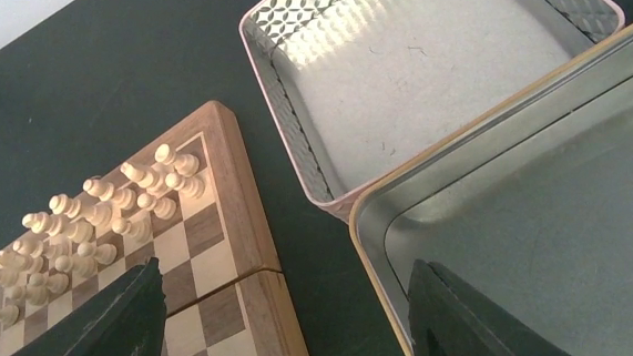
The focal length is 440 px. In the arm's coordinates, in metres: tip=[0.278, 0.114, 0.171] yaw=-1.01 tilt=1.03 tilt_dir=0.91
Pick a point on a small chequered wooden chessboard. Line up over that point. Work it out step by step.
Small chequered wooden chessboard: pixel (215, 242)
Going straight down, the gripper lands at: (445, 327)
Gap right in the picture ≈ -0.133 m
Gap up in the picture ≈ 0.057 m
Picture right, in the arm's axes = (cos(yaw), sin(yaw)) = (cos(-1.01), sin(-1.01)) = (0.532, -0.847)
Picture up, in the arm's axes = (-sin(yaw), cos(yaw)) = (0.847, 0.532)
Move = gap right × picture right + gap up × picture up = -0.133 × (0.532, -0.847) + 0.057 × (0.847, 0.532) = (-0.022, 0.143) m
New position = tip + move = (0.278, 0.114) + (-0.022, 0.143) = (0.256, 0.257) m
Length of the move = √((-0.022)² + 0.143²) = 0.145 m
Lined up before moving (within 0.02 m)? 0.145 ≥ 0.02, so no
